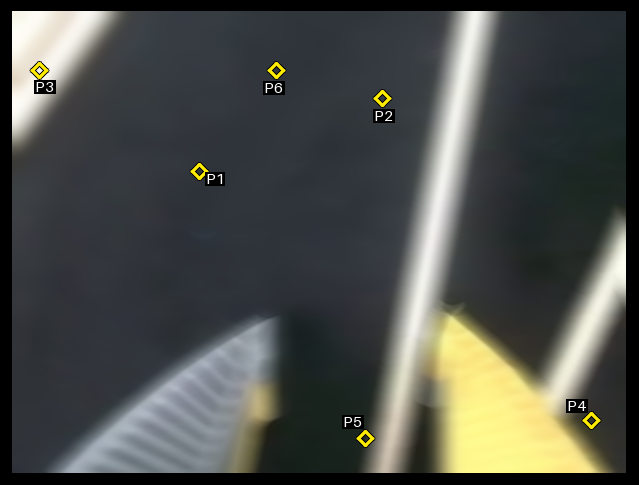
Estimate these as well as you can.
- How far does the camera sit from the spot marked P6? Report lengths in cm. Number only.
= 12.8
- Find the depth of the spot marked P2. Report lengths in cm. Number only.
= 13.2
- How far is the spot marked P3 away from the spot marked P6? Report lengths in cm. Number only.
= 4.6
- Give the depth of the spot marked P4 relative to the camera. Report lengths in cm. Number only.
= 14.3
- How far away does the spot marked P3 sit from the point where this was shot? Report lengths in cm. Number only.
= 12.0
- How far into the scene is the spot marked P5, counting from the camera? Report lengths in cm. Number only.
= 13.5
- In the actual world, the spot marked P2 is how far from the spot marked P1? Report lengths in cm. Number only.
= 4.2
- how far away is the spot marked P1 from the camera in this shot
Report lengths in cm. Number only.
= 12.6
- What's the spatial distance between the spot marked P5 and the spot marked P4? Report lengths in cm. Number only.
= 5.3
